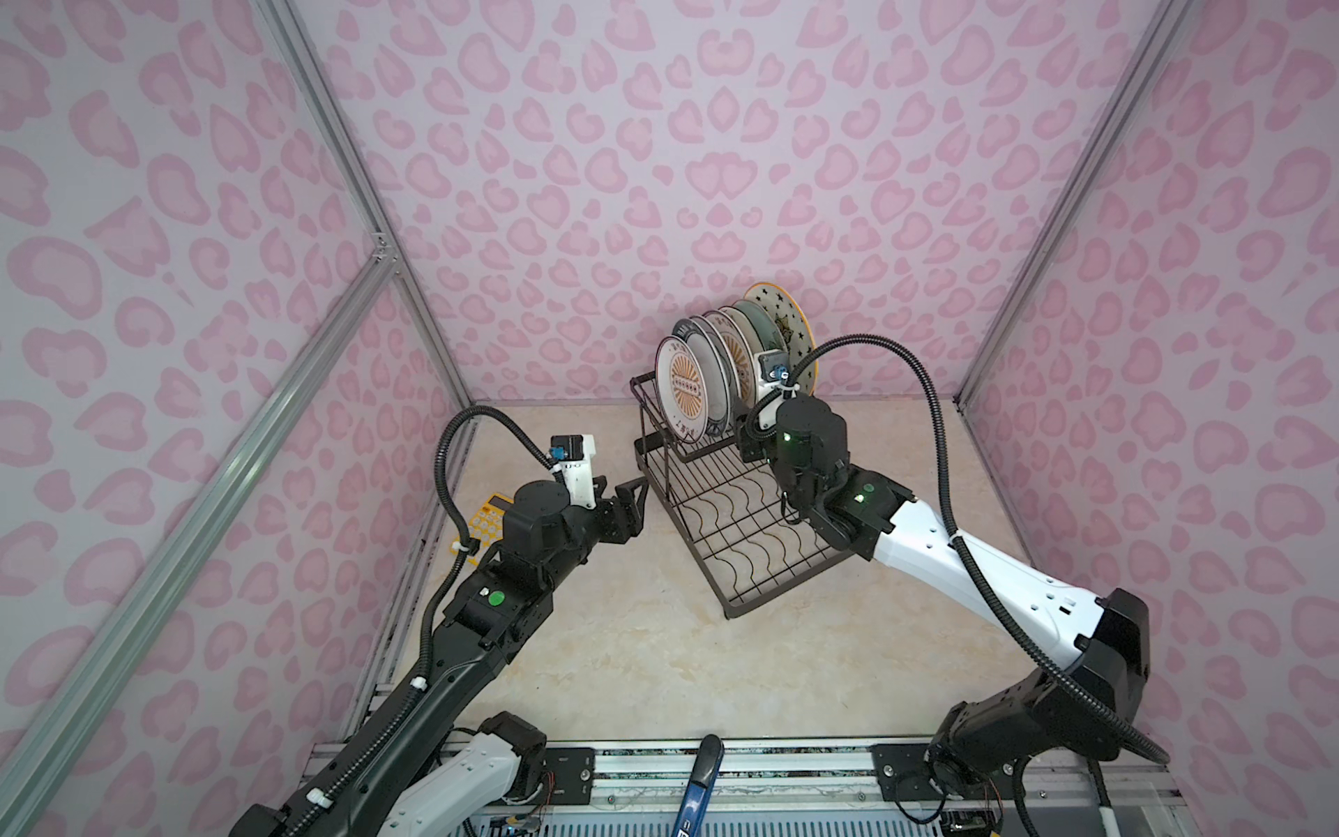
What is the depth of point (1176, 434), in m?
0.74
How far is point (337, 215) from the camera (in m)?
0.83
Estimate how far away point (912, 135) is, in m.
0.84
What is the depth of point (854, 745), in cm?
78.4
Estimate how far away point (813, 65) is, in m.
0.78
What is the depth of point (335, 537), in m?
0.84
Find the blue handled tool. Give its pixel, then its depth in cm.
(710, 752), 71.8 cm
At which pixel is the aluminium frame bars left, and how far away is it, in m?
(165, 571), 0.532 m
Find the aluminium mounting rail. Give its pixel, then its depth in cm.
(763, 786), 74.3 cm
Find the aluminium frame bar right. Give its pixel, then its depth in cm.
(1156, 42), 71.9 cm
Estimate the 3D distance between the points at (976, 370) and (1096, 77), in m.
0.56
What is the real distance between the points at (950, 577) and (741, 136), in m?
0.74
